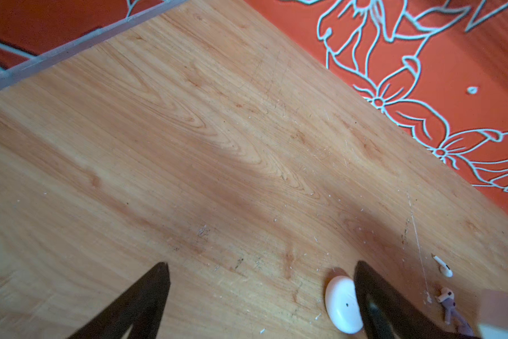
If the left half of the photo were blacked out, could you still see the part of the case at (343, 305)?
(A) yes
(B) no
A
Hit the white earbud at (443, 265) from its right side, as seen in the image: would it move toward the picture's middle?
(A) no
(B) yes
B
